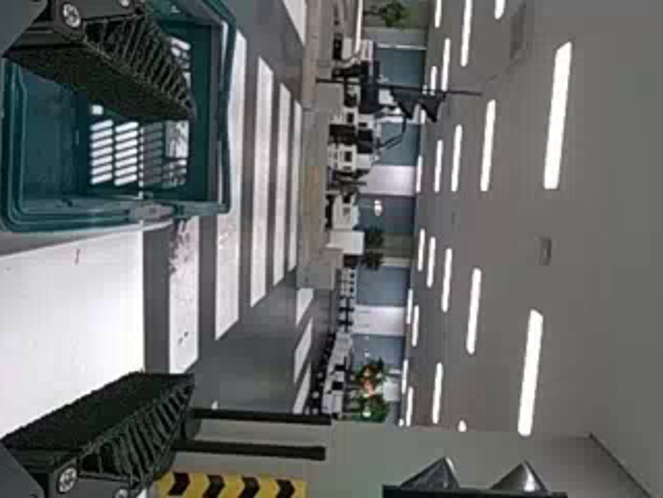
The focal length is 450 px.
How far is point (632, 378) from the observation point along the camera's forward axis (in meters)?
2.579

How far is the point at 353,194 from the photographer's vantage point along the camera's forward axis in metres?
9.607

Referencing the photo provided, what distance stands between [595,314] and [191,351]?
2745 mm

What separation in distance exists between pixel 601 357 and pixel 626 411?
40.9cm

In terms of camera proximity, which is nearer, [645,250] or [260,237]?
[645,250]

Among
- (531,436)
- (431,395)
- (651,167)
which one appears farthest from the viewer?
(431,395)

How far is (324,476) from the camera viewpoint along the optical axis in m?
2.524

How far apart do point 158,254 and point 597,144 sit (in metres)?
3.053

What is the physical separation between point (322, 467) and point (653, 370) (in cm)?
195.8

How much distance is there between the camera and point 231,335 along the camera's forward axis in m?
3.635

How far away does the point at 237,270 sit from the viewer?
3689mm

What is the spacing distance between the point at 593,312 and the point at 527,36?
3.288m

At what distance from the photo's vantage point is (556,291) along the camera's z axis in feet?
12.201

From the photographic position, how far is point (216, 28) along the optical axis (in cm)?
45.7

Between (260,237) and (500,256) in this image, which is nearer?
(260,237)

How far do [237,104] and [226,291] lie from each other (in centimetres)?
141.3

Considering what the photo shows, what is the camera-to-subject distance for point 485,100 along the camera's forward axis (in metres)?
6.431

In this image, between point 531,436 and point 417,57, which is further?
point 417,57

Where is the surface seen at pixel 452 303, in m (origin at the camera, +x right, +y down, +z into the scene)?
(2.143, 0.970, 7.814)

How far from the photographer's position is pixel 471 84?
7.363 meters

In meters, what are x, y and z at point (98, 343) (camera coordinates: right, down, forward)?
(-0.276, 0.112, 0.550)

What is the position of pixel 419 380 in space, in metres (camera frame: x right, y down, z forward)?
(2.079, 3.097, 10.457)

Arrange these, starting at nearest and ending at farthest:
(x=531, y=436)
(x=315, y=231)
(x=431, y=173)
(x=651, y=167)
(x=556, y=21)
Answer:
1. (x=651, y=167)
2. (x=531, y=436)
3. (x=556, y=21)
4. (x=315, y=231)
5. (x=431, y=173)
